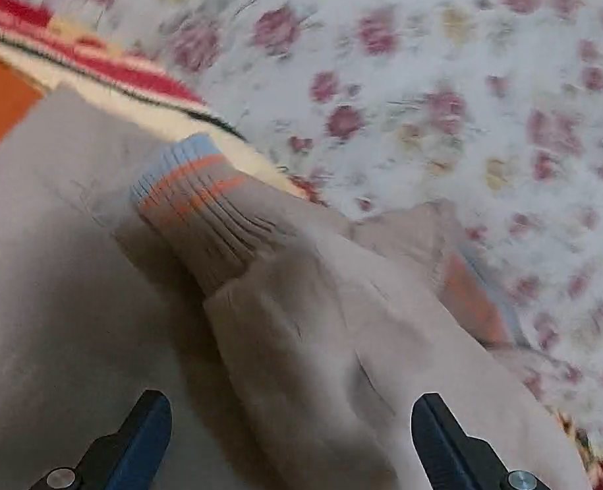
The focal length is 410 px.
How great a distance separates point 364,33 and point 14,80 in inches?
7.81

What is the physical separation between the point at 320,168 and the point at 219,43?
0.320 ft

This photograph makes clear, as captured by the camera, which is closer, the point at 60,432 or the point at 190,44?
the point at 60,432

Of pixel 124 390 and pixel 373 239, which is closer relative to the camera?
pixel 124 390

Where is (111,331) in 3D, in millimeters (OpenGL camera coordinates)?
(-63, -27, -122)

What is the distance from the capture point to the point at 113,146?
17.0cm

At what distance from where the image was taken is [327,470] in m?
0.112

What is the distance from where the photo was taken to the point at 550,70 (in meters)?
0.239

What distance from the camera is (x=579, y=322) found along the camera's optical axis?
313 millimetres

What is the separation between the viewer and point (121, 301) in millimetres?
130

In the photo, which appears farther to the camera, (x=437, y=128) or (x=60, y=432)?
(x=437, y=128)

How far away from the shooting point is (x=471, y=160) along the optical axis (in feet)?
0.818

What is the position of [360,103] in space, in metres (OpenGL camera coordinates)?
(0.035, 0.085, -0.232)

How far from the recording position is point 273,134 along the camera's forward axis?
0.779 ft

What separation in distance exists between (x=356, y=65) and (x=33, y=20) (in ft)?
0.666

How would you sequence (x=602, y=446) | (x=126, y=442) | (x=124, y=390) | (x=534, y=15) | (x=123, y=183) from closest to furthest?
(x=126, y=442)
(x=124, y=390)
(x=123, y=183)
(x=534, y=15)
(x=602, y=446)

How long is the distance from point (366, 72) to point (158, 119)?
122 mm

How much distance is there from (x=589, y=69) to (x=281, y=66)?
0.783ft

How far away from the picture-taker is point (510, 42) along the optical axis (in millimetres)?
229

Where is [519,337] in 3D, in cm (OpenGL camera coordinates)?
(17.8, -7.0, -29.1)

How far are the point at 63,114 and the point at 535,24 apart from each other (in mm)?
295

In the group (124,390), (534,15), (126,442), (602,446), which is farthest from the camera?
(602,446)

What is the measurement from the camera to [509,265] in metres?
0.279
